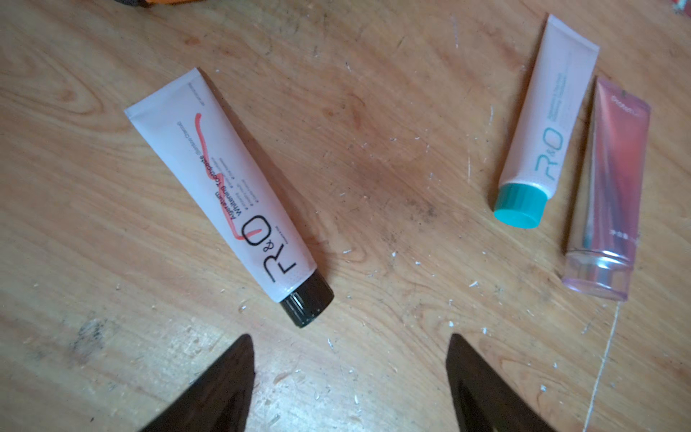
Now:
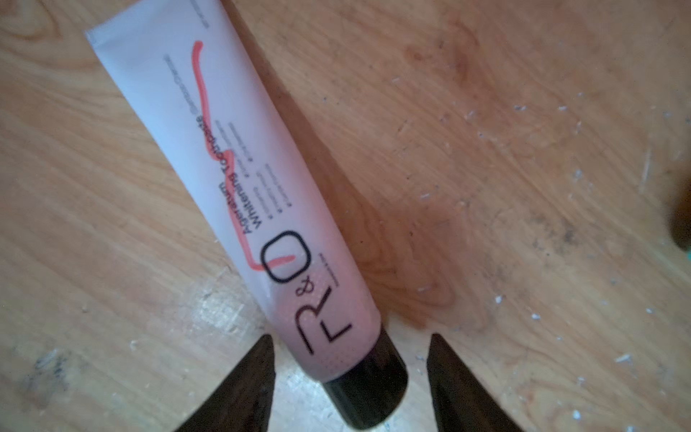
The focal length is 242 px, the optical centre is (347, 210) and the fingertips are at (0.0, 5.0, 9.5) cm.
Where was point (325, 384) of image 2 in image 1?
[282, 302]
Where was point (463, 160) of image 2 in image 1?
[363, 171]
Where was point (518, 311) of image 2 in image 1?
[406, 260]
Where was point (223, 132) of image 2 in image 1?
[216, 163]
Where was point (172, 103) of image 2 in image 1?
[184, 149]
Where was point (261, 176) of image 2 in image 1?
[239, 187]
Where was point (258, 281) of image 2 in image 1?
[240, 246]
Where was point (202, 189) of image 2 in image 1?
[204, 196]
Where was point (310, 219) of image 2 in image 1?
[270, 208]
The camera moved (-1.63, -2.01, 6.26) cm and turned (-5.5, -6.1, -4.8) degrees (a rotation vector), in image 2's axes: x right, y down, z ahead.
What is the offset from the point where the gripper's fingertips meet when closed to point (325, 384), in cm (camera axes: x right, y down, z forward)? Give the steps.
Match in image 1: (282, 302)
Lens distortion: small
Without the rotation = (282, 302) rotated by (5.5, 6.1, 4.8) degrees = (304, 270)
Parallax in y = 270 - 384 = -114 px
Pixels from centre = 270 - 210 = 60 px
Depth = (focal length · move down - pixels from centre · move ahead) / parallax = (242 · (-2.01) - 60 · 6.26) / (-114) = (-486.42 - 375.6) / (-114) = -862.02 / (-114) = 7.6 cm
Right of the camera ≈ -0.7 cm
Down from the camera ≈ 5.1 cm
From the fingertips = (right, down, depth) - fingertips = (-0.7, 5.1, 7.6) - (0.0, 5.0, 9.5) = (-0.7, 0.1, -1.9) cm
Would the fingertips close on that exact spot? yes
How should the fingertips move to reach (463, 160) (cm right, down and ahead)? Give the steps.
Match in image 1: (363, 171)
Lens distortion: small
Without the rotation = (363, 171) rotated by (5.5, 6.1, 4.8) degrees = (394, 149)
Parallax in x = 394 - 463 = -69 px
Pixels from centre = 394 - 347 = 47 px
Depth = (focal length · move right - pixels from centre · move ahead) / parallax = (242 · (-1.63) - 47 · 6.26) / (-69) = (-394.46 - 294.22) / (-69) = -688.68 / (-69) = 10.0 cm
Right of the camera = (x - centre x) · depth / focal length = (463 - 347) · 10.0 / 242 = 4.8 cm
Down from the camera = (y - centre y) · depth / focal length = (160 - 210) · 10.0 / 242 = -2.1 cm
From the fingertips = (right, down, depth) - fingertips = (4.8, -2.1, 10.0) - (0.0, 5.0, 9.5) = (4.8, -7.1, 0.5) cm
Would the fingertips close on that exact spot? no
